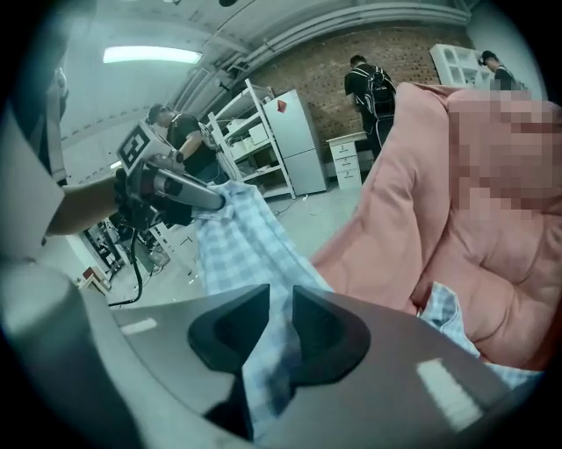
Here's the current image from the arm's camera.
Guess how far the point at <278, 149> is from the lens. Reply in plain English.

The point at <278, 149> appears at a camera distance of 1.85 m.

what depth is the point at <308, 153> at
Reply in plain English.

The depth at the point at <308, 153> is 1.72 m.

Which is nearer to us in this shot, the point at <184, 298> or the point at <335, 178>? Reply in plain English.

Out of the point at <184, 298> and the point at <335, 178>, closest to the camera is the point at <184, 298>.

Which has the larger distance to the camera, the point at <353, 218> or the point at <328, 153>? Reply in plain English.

Between the point at <353, 218> and the point at <328, 153>, the greater distance from the camera belongs to the point at <328, 153>.

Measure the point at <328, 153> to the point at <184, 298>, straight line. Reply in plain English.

As the crow flies, the point at <328, 153> to the point at <184, 298> is 2.79 m.

